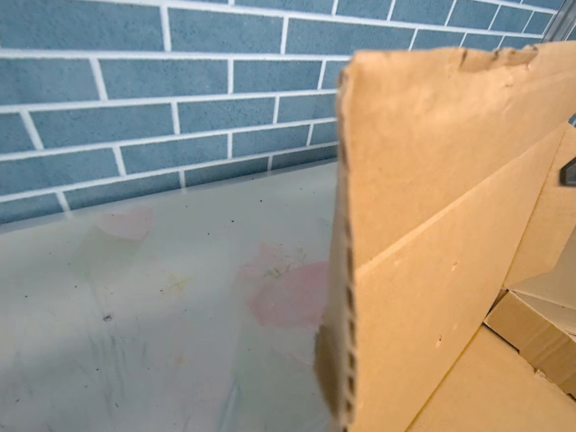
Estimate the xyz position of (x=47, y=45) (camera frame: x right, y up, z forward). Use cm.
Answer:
(-19.0, 12.6, 32.6)

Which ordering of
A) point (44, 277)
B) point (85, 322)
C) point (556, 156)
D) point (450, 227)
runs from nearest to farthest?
1. point (450, 227)
2. point (556, 156)
3. point (85, 322)
4. point (44, 277)

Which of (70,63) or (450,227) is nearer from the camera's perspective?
(450,227)

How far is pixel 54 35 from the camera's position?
32.4 centimetres

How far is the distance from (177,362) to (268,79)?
12.46 inches

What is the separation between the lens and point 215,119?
1.431ft

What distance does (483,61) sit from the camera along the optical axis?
8.9 centimetres

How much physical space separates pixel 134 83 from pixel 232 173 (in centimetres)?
15.9

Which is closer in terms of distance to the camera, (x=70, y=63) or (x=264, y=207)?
(x=70, y=63)

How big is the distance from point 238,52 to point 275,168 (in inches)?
6.63

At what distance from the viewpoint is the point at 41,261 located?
34.0 cm

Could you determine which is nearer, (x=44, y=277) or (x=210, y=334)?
(x=210, y=334)

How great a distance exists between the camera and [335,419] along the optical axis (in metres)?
0.083

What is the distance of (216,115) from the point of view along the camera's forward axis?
432 mm

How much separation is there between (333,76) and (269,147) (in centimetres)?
12.8

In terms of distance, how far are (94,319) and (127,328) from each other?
1.09 inches

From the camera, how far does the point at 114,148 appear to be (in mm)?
401

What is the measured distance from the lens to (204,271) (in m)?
0.351

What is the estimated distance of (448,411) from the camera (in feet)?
0.846

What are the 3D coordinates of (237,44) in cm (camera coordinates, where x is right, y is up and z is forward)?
(-4.9, 16.7, 39.3)

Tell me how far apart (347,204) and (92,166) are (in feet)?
1.309

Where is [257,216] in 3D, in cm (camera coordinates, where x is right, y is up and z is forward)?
(-3.4, -0.4, 41.6)

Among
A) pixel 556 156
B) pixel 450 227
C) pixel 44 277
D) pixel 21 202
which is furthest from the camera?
pixel 21 202
